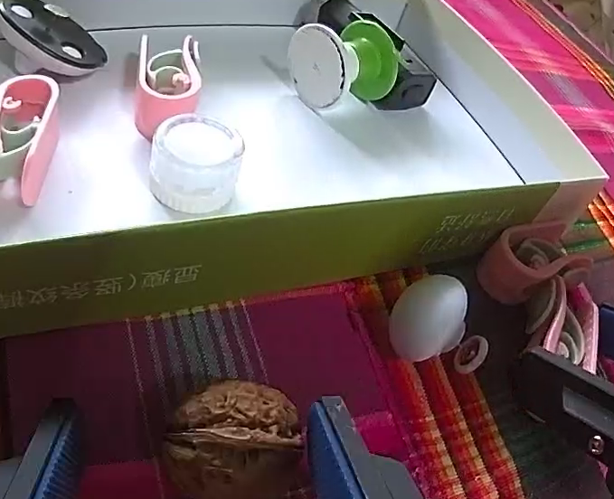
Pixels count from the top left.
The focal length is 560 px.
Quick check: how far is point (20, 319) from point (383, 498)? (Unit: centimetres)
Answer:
Approximately 9.0 centimetres.
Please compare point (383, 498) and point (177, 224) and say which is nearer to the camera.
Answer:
Point (383, 498) is nearer the lens.
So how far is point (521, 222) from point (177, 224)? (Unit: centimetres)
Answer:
About 12.3 centimetres.
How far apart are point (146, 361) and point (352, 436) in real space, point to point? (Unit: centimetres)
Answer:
Around 5.7 centimetres.
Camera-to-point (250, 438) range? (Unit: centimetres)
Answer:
10.7 centimetres.
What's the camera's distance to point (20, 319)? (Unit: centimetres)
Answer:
11.7 centimetres, roughly.
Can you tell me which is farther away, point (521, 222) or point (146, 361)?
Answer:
Point (521, 222), I'd say.
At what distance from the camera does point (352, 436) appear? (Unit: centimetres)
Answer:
10.4 centimetres.
